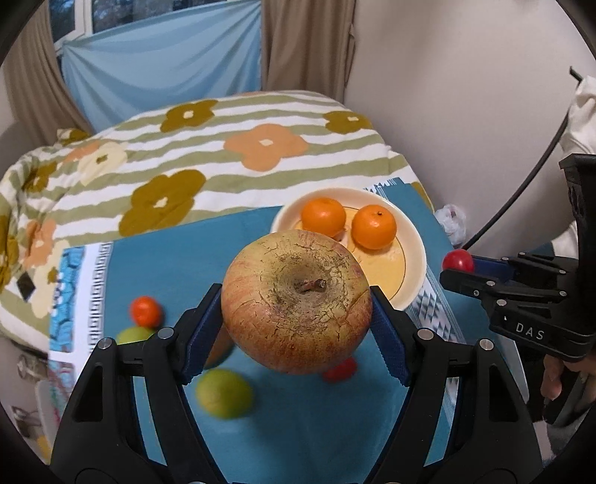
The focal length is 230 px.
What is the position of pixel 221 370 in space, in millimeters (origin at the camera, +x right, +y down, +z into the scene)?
(-67, 127, 169)

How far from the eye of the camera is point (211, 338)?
8.3 cm

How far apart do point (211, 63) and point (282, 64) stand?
436mm

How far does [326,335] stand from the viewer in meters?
0.077

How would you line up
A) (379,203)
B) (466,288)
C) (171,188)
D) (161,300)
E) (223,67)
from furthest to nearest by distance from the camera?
(223,67) → (171,188) → (379,203) → (161,300) → (466,288)

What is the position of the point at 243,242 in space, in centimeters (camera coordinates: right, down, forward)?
(-7.0, 1.9, 29.6)

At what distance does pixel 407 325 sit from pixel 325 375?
0.158m

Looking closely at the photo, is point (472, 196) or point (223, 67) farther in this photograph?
point (223, 67)

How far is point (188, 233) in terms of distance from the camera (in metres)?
0.300

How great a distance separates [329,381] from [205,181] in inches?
23.61

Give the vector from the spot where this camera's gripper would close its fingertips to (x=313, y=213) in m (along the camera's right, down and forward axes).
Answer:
(0.022, -0.053, 0.147)

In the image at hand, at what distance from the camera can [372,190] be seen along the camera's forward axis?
1.225 feet

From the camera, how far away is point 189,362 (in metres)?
0.060

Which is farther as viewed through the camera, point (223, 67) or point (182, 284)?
point (223, 67)

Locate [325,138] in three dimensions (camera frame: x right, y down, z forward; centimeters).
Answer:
(11.1, -33.8, 81.0)

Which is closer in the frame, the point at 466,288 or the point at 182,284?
the point at 466,288

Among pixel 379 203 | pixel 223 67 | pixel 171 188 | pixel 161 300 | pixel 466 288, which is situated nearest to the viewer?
pixel 466 288

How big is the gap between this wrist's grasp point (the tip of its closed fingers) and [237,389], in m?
0.116

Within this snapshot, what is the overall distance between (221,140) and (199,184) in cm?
24.3

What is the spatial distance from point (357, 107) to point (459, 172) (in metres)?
0.749

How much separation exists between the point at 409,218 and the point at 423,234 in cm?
3.6

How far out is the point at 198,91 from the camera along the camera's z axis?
3.751ft

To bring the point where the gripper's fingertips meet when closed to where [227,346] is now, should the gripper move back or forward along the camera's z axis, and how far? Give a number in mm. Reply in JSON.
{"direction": "forward", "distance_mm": 68}

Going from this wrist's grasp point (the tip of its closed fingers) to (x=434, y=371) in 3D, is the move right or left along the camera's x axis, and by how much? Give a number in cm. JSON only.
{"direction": "right", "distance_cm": 4.2}

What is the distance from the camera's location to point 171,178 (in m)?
0.620

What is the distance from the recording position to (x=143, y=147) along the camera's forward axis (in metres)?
0.742

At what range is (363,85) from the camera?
105.9cm
